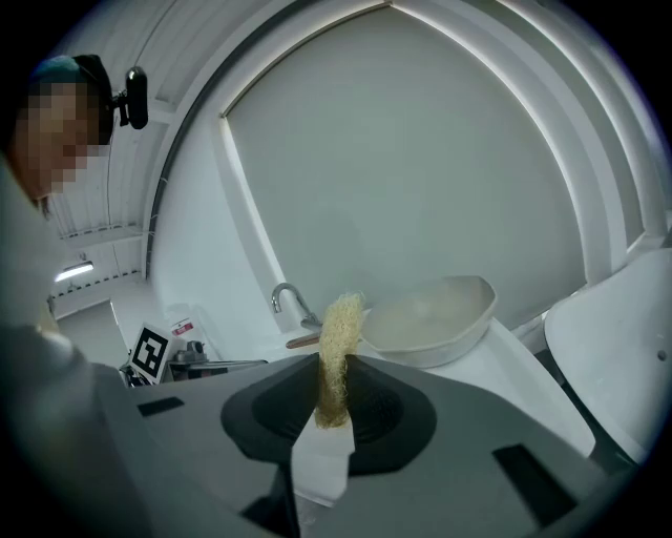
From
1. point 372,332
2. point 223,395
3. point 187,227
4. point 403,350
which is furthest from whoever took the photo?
point 187,227

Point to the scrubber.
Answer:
[338,352]

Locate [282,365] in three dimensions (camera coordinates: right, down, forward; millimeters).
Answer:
(-28, 52, 80)

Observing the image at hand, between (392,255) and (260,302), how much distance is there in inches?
25.02

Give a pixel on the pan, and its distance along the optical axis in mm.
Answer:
[431, 318], 385 mm

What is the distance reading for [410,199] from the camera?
539 mm

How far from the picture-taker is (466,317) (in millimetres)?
290

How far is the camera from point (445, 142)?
0.43 meters

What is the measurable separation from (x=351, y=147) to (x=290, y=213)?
0.41 meters

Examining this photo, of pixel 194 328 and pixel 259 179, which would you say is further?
pixel 194 328

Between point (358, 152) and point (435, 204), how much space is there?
0.37m

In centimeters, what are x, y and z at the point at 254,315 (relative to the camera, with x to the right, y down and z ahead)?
(-41.7, 22.6, 77.5)

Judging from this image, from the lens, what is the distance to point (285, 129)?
26.08 inches

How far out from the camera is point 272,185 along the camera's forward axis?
2.480 feet

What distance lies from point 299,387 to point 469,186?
74.4 centimetres

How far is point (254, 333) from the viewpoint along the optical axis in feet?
2.67

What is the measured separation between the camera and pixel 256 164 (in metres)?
0.77

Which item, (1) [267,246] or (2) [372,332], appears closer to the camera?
(2) [372,332]

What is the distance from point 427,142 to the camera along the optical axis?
0.46 m
